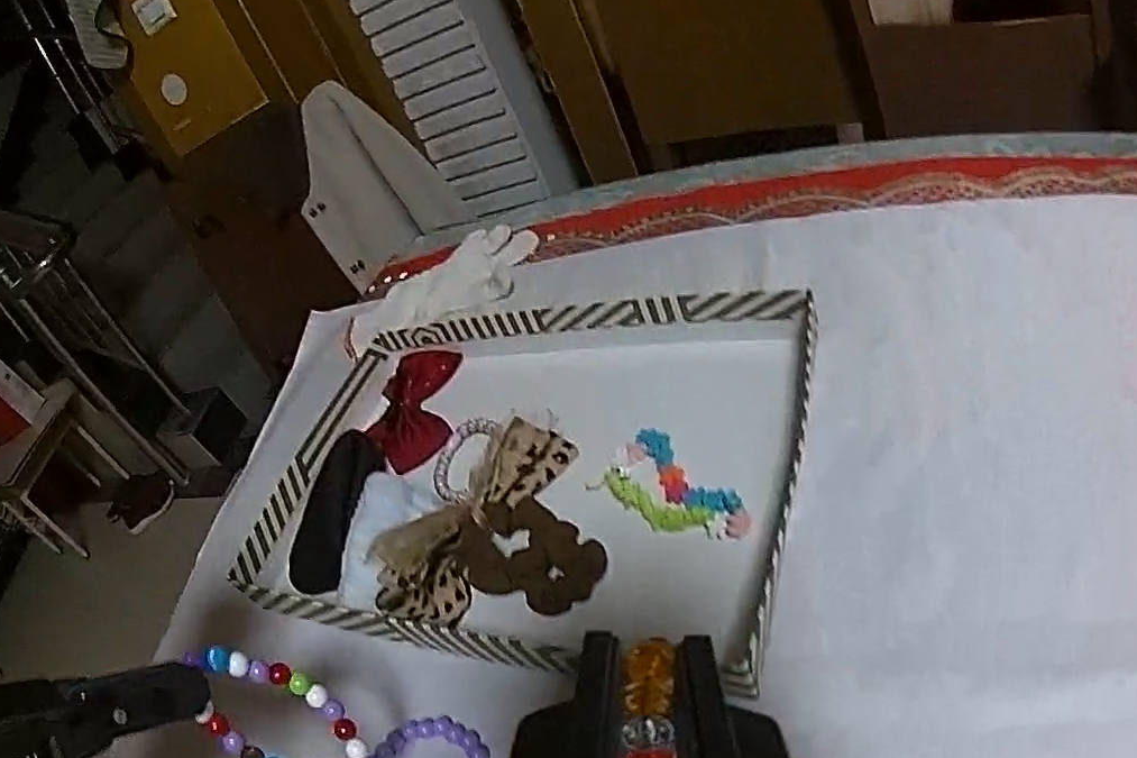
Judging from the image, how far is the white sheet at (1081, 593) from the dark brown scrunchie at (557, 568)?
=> 243 millimetres.
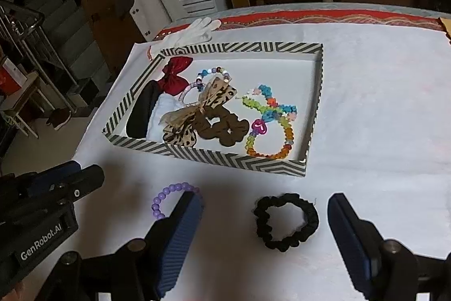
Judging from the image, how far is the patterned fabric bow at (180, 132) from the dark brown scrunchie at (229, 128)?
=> 67 millimetres.
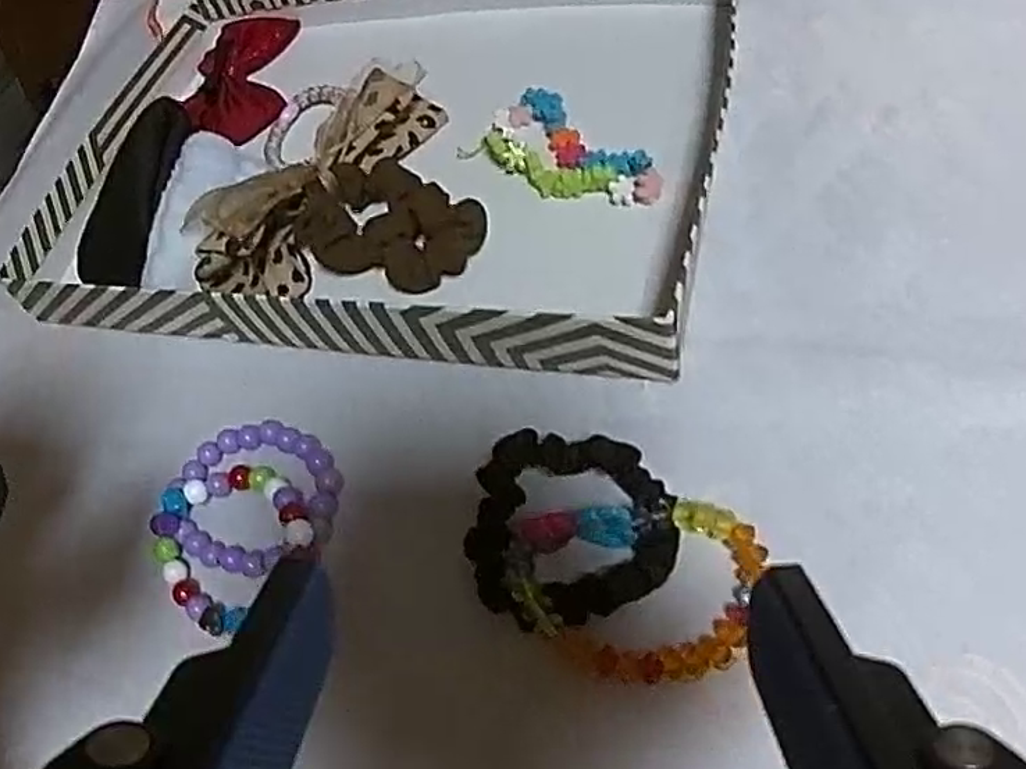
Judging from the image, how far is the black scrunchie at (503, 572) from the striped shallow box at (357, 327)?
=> 105 millimetres.
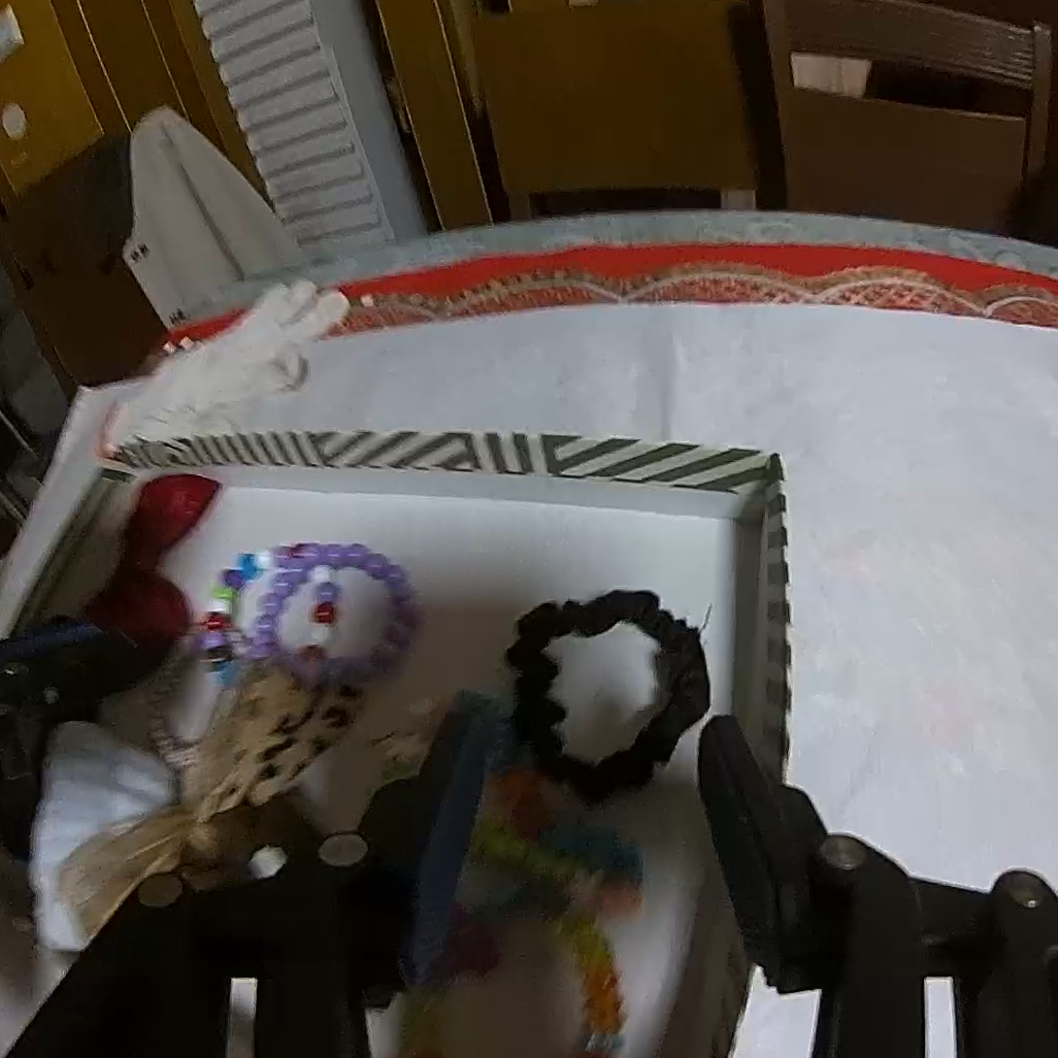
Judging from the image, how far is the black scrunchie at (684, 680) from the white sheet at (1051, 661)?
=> 136 millimetres.
